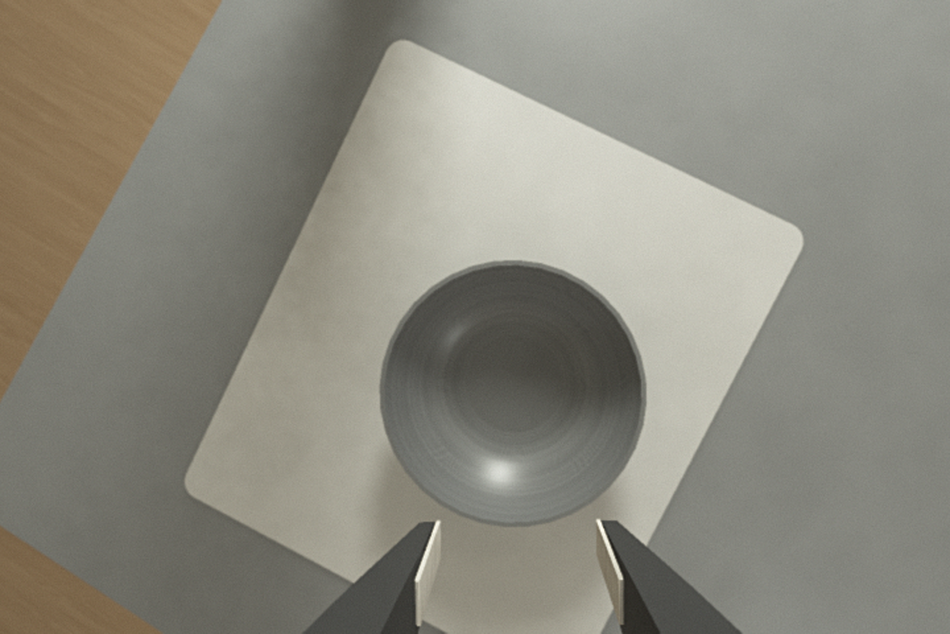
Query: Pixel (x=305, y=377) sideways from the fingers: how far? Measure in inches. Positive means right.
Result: -5.9
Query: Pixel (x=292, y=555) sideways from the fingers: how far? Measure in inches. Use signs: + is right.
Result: -6.3
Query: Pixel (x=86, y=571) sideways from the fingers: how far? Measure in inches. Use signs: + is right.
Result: -12.5
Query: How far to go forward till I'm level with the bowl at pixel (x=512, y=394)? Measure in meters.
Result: 0.173
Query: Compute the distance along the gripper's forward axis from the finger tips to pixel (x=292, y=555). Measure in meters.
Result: 0.186
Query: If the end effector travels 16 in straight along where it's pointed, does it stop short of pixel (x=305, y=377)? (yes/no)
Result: no
